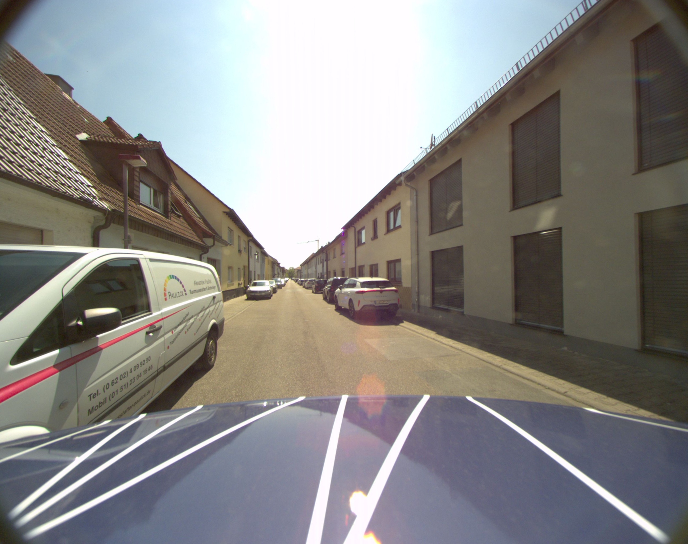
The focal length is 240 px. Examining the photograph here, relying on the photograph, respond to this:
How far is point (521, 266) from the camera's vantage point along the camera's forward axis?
5948mm

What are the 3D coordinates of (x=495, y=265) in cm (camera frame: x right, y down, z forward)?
(408, -24, 655)

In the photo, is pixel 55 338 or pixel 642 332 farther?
pixel 642 332

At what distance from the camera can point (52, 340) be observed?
1496mm

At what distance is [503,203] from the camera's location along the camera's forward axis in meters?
6.27

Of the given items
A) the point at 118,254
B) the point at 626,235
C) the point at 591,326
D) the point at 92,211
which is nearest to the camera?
the point at 626,235

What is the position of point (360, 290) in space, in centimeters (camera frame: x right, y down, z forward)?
(58, 59, 895)

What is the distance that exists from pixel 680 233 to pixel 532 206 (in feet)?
7.75

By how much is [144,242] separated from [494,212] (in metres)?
10.3

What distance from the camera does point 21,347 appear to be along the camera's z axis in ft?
4.46

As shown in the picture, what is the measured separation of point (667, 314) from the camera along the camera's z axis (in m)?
3.65

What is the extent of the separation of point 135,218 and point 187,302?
17.6 ft

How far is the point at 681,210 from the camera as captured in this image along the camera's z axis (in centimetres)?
344

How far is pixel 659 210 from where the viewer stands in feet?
12.0

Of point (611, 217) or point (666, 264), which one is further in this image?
point (611, 217)

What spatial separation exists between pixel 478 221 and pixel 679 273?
157 inches

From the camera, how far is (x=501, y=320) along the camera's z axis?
637 cm

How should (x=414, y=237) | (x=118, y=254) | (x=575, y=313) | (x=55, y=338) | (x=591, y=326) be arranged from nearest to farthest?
(x=55, y=338) → (x=591, y=326) → (x=575, y=313) → (x=118, y=254) → (x=414, y=237)

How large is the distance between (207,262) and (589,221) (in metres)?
15.7

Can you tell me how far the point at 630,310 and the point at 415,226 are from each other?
288 inches

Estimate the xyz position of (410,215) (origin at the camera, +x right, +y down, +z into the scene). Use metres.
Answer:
(2.97, -2.68, 11.01)

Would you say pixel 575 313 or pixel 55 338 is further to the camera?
pixel 575 313

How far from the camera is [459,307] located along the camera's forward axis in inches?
319
